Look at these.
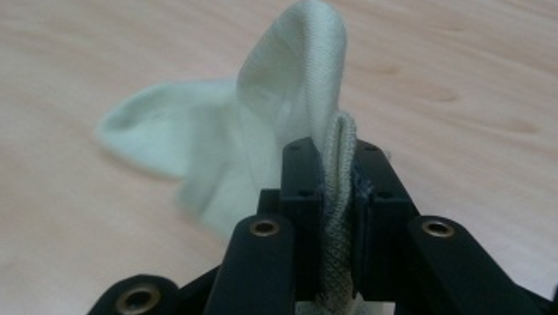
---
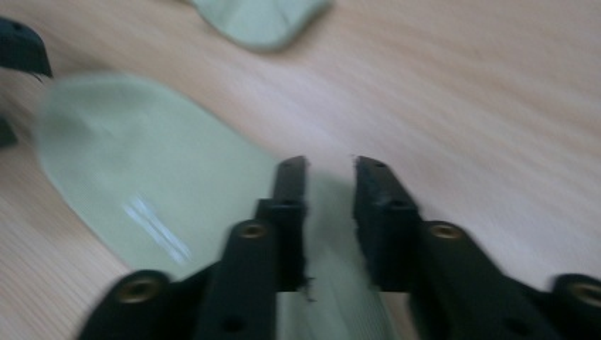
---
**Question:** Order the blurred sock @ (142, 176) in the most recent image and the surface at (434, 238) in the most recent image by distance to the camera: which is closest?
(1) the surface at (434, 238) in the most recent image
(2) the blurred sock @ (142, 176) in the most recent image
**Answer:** 1

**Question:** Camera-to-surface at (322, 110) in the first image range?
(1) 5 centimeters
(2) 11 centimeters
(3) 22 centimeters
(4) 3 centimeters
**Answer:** 2

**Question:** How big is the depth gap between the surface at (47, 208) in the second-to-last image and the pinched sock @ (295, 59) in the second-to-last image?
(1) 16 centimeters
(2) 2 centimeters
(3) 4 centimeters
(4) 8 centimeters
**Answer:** 4

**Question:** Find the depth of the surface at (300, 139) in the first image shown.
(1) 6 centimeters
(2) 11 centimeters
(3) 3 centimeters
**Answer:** 2

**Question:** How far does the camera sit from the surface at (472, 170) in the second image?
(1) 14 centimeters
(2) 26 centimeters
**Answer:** 1

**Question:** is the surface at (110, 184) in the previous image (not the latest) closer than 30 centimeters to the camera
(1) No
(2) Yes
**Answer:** 2

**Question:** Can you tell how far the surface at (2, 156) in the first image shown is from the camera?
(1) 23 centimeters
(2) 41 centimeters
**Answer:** 1

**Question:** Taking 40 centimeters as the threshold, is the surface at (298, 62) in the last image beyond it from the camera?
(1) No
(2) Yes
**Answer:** 1

